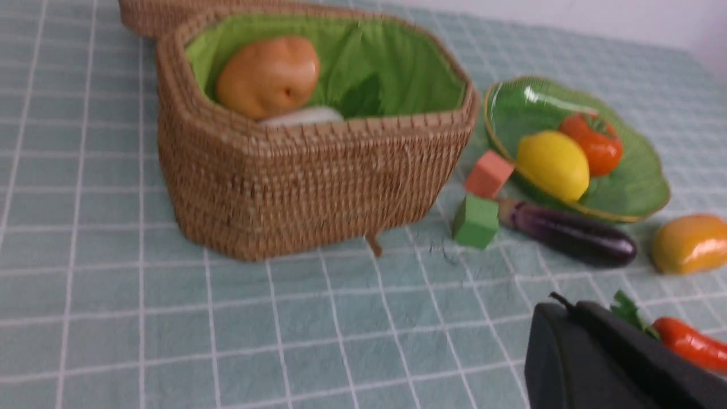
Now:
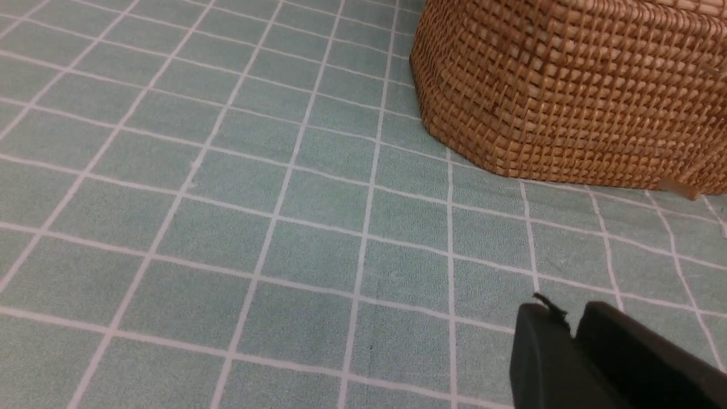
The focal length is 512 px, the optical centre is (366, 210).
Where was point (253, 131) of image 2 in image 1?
[23, 291]
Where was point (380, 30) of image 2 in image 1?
[128, 130]
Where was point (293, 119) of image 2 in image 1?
[59, 265]
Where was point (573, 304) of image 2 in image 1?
[309, 361]
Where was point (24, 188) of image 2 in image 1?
out of view
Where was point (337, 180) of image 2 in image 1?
[110, 317]
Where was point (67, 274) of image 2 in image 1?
out of view
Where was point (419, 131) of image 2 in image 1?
[178, 238]
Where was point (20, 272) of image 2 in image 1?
out of view
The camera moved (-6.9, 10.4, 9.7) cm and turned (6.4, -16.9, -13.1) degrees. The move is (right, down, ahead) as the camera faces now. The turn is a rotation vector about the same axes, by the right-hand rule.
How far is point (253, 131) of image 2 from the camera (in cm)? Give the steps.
Match in image 1: (23, 291)
Lens distortion: small
Without the rotation = (23, 291) rotated by (-6.4, 16.9, 13.1) degrees = (192, 280)
Parallax in y = 280 - 131 = 149 px
Pixels from centre = 280 - 210 = 70 px
Depth = (focal length * move down - pixels from centre * move ahead) / parallax = (512 * 10.4 - 70 * 9.7) / 149 = (5324.8 - 679) / 149 = 4645.8 / 149 = 31.2 cm
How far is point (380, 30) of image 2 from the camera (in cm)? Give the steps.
Match in image 1: (128, 130)
Lens distortion: small
Without the rotation = (128, 130) rotated by (-6.4, 16.9, 13.1) degrees = (310, 161)
Parallax in y = 161 - 30 = 131 px
Pixels from centre = 161 - 210 = -49 px
Depth = (focal length * move down - pixels from centre * move ahead) / parallax = (512 * 10.4 - (-49) * 9.7) / 131 = (5324.8 - (-475.3)) / 131 = 5800.1 / 131 = 44.3 cm
